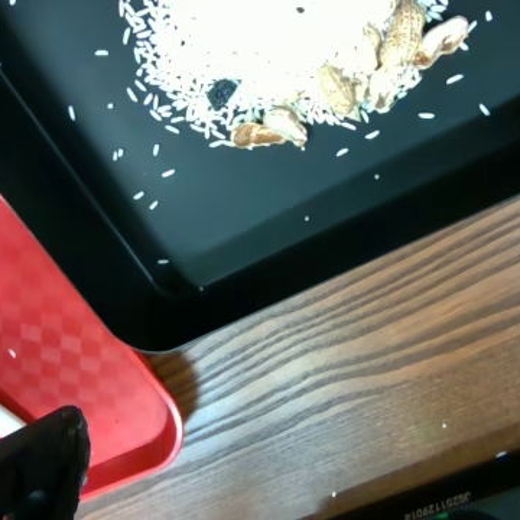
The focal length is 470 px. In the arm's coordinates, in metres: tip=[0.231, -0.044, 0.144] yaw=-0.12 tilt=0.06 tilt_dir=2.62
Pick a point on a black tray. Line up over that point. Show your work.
Black tray: pixel (276, 215)
Where the gripper would land: (329, 208)
Error right in the image: about -0.027 m
Error up in the image: about -0.004 m
Image right, in the arm's axes = (cos(yaw), sin(yaw)) = (cos(-0.12), sin(-0.12)) = (0.993, -0.120)
Image up, in the arm's axes = (-sin(yaw), cos(yaw)) = (0.120, 0.993)
Move = error right * image right + error up * image up = -0.027 * (0.993, -0.120) + (-0.004) * (0.120, 0.993) = (-0.027, -0.001) m
Target = tip + move = (0.231, -0.044) + (-0.027, -0.001) = (0.204, -0.045) m
Length of the move = sqrt((-0.027)^2 + (-0.001)^2) = 0.027 m
Already lined up (within 0.02 m)? 0.027 >= 0.02, so no
